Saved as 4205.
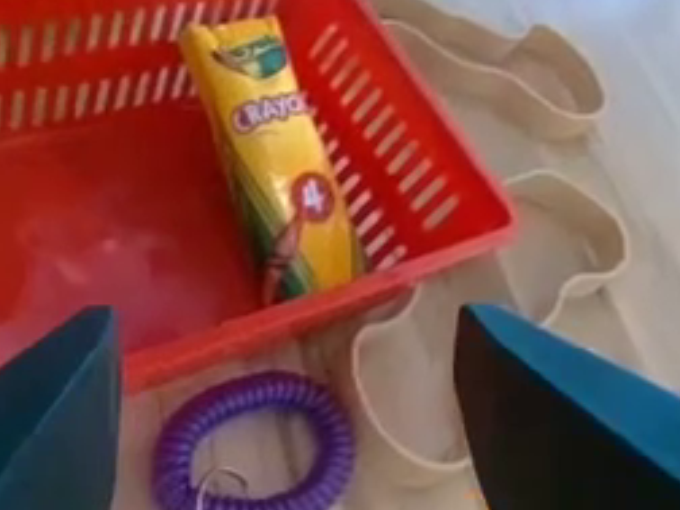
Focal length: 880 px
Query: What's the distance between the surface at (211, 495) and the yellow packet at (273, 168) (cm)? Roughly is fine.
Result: 9
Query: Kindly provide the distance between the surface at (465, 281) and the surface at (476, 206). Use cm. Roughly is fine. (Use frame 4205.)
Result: 6
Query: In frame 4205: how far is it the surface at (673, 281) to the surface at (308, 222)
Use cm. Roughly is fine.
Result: 17
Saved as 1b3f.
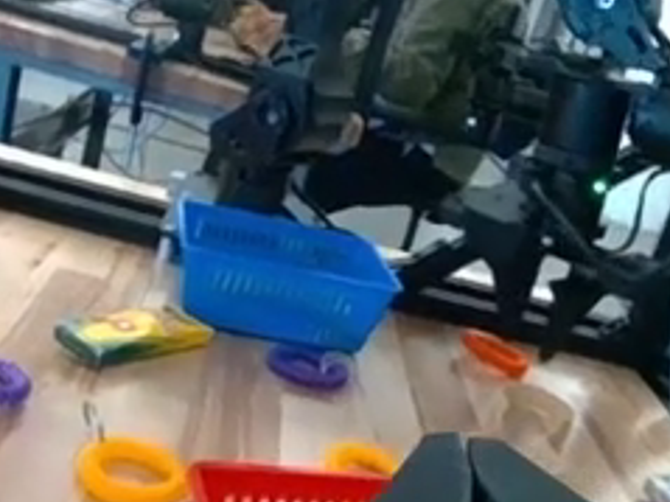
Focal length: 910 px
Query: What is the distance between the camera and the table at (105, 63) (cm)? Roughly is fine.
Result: 157
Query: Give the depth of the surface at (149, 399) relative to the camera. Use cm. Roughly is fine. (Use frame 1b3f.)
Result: 50
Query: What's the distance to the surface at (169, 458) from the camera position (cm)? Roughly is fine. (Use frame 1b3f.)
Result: 44
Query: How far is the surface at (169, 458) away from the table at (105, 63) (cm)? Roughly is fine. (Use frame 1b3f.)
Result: 124
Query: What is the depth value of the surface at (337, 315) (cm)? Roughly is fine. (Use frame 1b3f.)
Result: 63
